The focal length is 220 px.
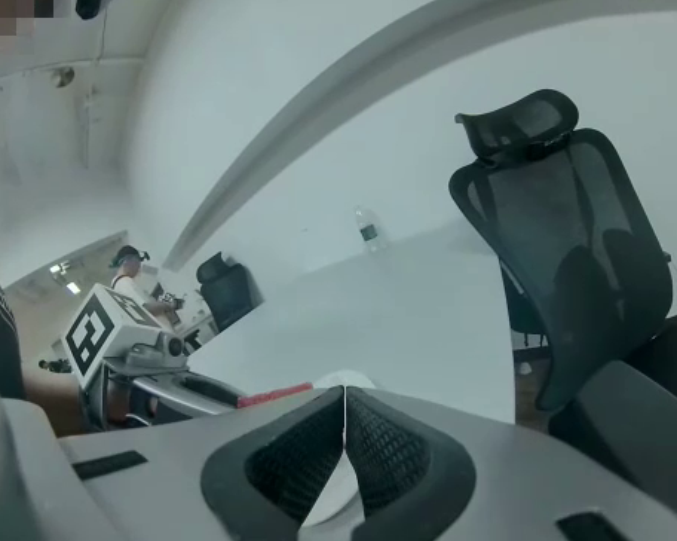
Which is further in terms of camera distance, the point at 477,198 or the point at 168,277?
the point at 168,277

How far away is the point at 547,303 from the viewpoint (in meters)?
0.337

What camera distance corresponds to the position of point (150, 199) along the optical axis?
177.2cm

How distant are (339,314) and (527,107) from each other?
2.380 feet

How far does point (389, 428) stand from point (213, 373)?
58.5 cm

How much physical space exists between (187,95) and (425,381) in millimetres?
1750

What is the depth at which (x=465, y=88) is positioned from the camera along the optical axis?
0.590 meters

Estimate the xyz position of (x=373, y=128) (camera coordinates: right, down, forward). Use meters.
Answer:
(0.134, -0.564, 0.808)

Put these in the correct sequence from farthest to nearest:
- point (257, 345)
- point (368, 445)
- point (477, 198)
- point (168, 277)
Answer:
point (168, 277) > point (257, 345) > point (477, 198) > point (368, 445)

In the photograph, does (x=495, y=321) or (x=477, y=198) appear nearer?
(x=495, y=321)

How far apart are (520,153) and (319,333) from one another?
616 millimetres

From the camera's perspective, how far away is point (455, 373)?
201mm

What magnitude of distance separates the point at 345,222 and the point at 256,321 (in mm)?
591

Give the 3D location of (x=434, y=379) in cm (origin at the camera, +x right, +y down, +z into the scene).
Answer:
(10.0, 11.4, 20.8)

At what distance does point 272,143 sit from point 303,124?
19.7 cm

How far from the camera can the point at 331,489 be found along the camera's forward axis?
0.429 ft

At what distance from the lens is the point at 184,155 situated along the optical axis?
49.00 inches

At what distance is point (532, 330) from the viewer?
55.8 centimetres

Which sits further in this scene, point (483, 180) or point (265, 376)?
point (483, 180)

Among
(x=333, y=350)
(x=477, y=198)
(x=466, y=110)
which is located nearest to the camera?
(x=333, y=350)

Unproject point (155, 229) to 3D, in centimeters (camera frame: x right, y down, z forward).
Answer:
(-189.1, -43.7, 195.6)

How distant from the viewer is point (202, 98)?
3.231ft

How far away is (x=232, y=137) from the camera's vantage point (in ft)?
3.255
